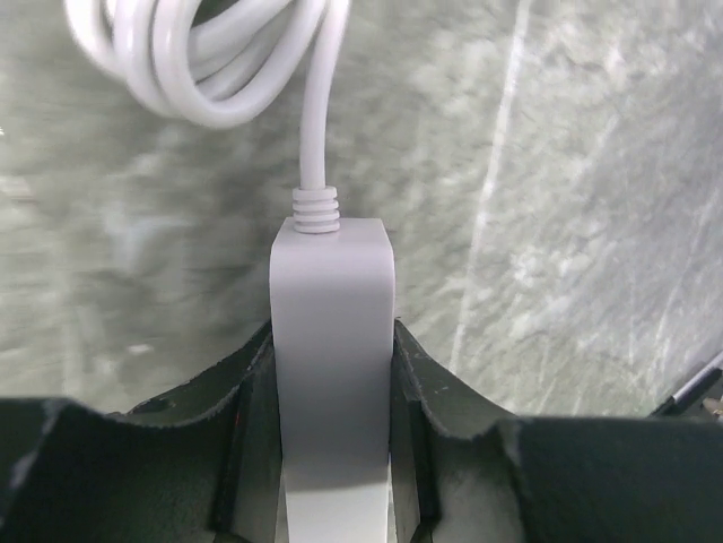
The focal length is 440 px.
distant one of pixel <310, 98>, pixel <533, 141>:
pixel <533, 141>
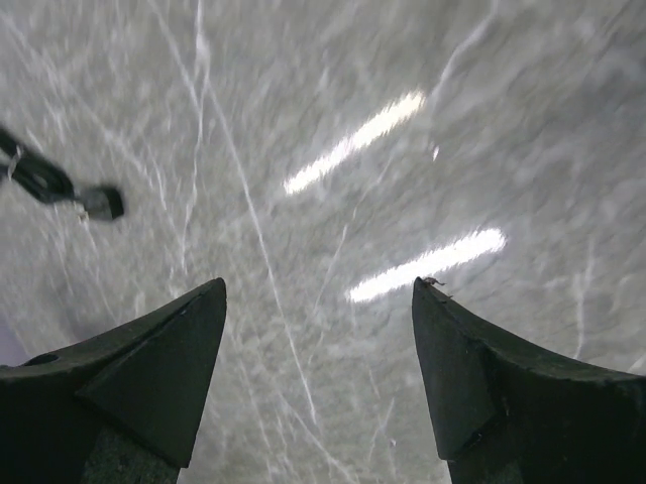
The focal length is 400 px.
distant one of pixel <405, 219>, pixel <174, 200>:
pixel <174, 200>
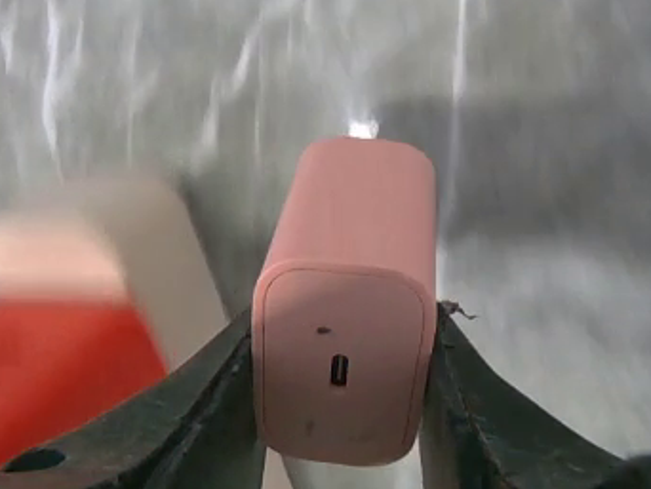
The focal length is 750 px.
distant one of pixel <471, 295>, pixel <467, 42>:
pixel <471, 295>
